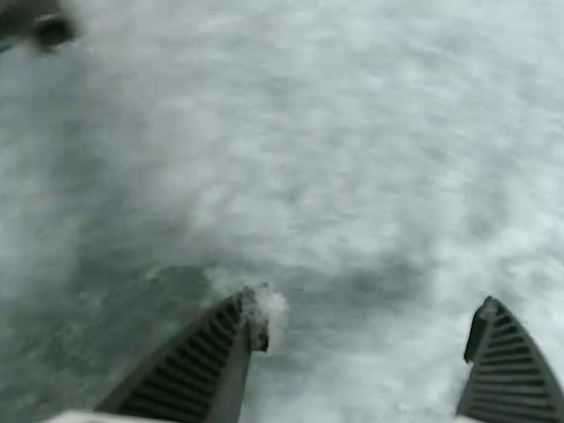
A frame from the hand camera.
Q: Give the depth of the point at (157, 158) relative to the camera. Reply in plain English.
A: In camera coordinates, the point at (157, 158) has a depth of 151 mm.
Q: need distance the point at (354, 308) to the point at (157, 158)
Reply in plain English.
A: The straight-line distance between the point at (354, 308) and the point at (157, 158) is 85 mm.
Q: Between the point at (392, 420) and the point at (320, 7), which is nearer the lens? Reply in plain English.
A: Looking at the point at (320, 7) and the point at (392, 420), what sits nearer the lens is the point at (392, 420).
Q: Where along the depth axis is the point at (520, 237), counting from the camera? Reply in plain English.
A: The distance between the camera and the point at (520, 237) comes out to 143 mm.
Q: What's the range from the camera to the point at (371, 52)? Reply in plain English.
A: The point at (371, 52) lies at roughly 156 mm from the camera.
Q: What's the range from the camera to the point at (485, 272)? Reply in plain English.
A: In camera coordinates, the point at (485, 272) has a depth of 141 mm.
